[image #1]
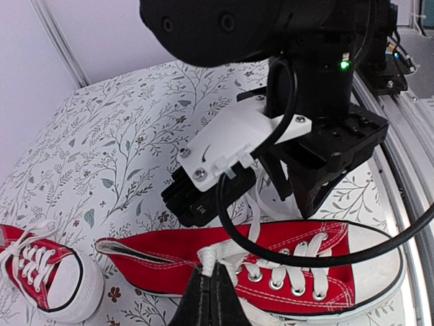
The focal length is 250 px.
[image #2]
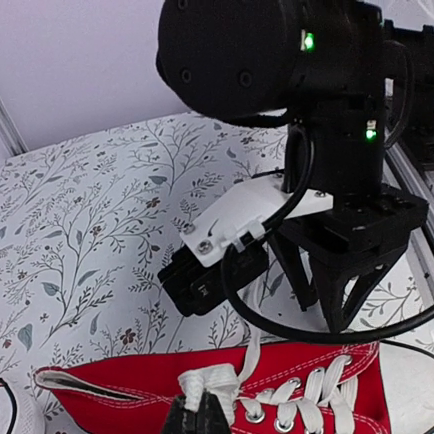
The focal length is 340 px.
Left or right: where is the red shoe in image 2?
Right.
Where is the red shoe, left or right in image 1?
Left.
